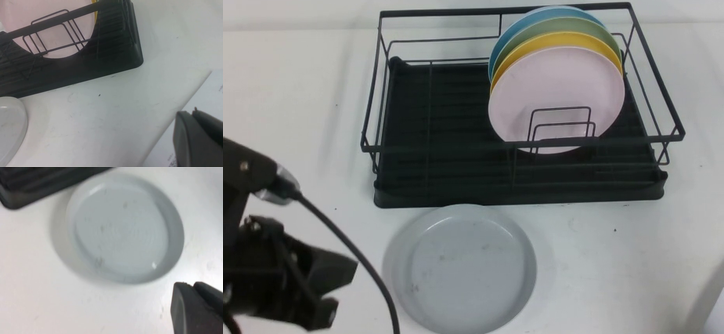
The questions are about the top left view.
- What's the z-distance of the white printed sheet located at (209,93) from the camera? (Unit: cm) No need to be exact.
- 28 centimetres.
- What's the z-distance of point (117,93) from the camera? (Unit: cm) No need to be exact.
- 35 centimetres.
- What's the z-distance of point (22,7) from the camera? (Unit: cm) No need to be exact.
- 44 centimetres.
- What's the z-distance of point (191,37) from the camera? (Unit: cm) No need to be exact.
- 39 centimetres.
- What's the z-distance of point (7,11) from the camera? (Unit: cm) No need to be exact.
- 44 centimetres.
